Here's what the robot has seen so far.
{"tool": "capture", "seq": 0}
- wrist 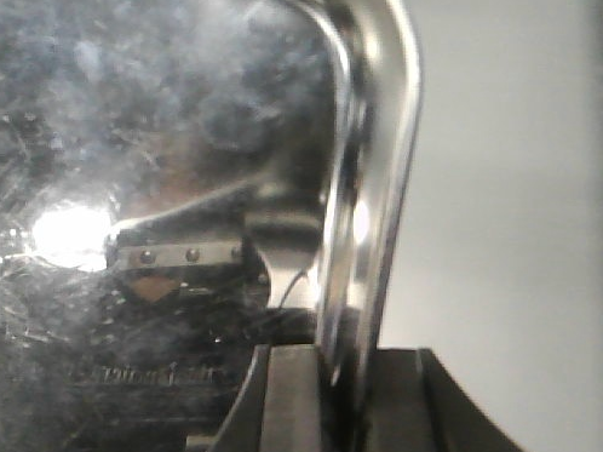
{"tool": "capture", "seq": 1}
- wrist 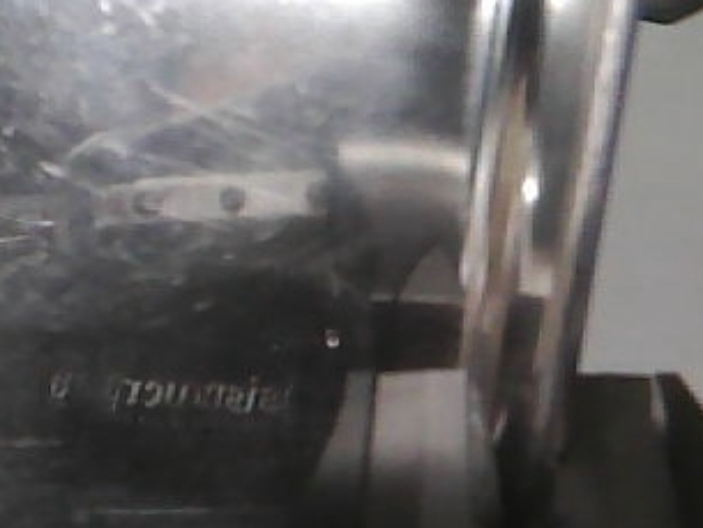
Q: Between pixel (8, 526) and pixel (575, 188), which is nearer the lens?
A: pixel (575, 188)
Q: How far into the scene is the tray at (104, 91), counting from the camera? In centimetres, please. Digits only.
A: 15.0
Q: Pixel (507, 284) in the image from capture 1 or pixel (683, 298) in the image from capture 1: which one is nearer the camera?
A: pixel (507, 284) in the image from capture 1
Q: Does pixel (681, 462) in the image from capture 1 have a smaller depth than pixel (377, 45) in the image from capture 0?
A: Yep.
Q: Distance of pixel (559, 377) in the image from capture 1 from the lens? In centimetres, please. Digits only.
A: 11.3
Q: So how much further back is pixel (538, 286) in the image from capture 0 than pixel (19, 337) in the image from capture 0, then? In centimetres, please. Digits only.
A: 84.2
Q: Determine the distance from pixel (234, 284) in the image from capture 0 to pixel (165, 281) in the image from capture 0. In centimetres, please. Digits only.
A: 1.8
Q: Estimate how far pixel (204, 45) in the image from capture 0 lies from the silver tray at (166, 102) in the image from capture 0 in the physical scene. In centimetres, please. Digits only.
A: 1.7
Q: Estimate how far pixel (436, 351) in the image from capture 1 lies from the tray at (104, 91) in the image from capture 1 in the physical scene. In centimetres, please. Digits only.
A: 5.4
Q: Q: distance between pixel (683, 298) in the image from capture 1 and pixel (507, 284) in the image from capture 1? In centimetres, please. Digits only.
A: 105.6
